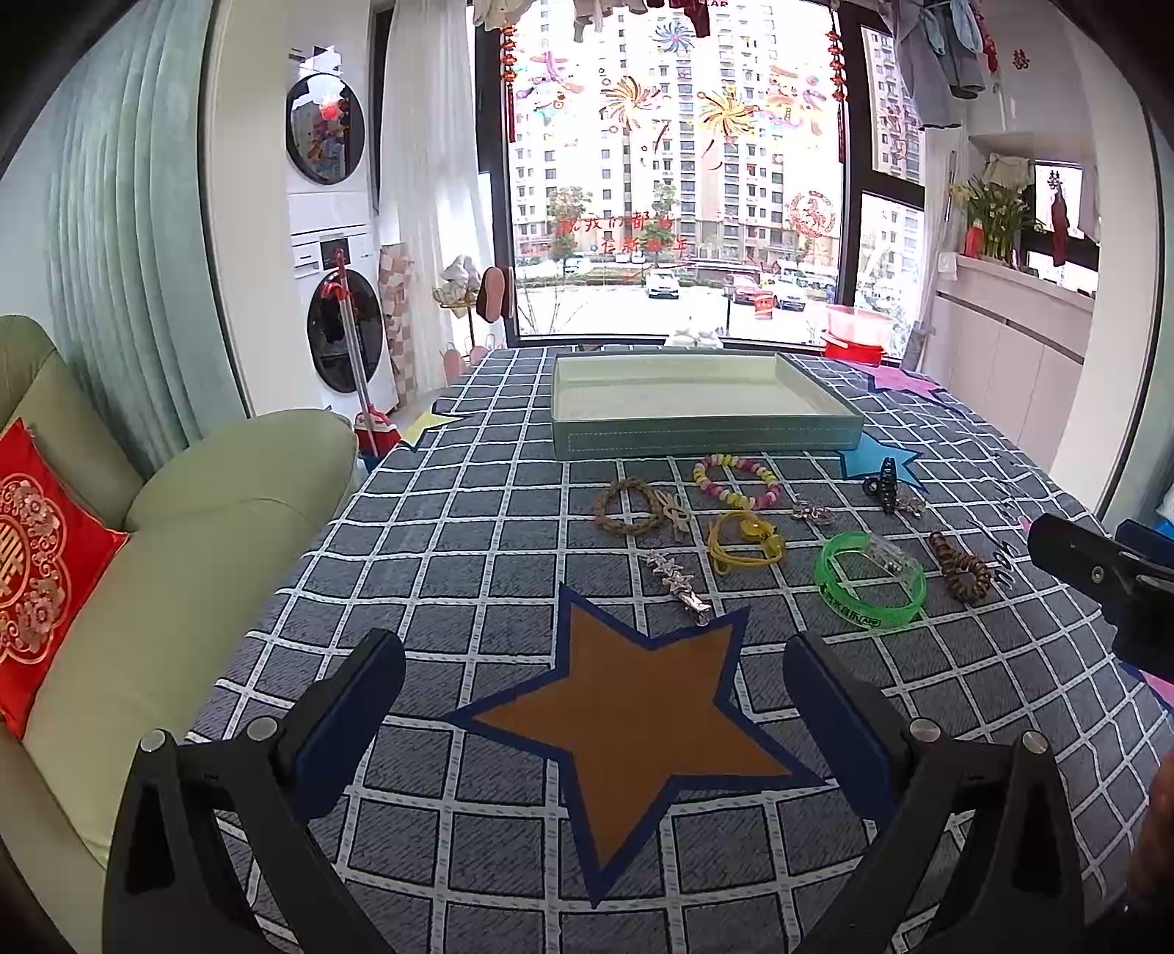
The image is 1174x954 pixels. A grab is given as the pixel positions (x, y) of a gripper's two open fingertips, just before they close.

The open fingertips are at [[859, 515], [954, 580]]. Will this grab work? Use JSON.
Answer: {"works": false, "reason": "misses"}

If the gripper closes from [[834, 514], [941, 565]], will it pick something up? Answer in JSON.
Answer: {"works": false, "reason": "misses"}

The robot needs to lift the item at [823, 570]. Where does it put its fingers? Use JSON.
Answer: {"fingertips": [[806, 553], [930, 614]]}

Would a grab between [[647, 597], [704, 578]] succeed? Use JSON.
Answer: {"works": true}

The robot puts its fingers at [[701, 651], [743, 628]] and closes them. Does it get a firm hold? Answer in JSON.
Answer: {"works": false, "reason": "misses"}

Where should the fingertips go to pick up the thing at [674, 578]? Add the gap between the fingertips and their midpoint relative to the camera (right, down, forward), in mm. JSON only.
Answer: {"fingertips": [[646, 594], [700, 575]], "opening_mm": 35, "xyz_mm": [46, 46, 245]}

